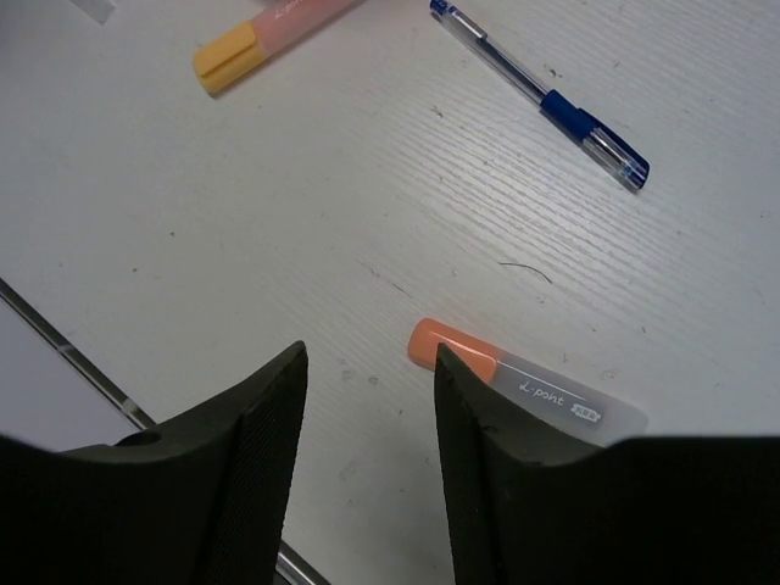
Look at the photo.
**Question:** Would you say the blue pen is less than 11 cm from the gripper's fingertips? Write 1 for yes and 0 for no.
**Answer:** 0

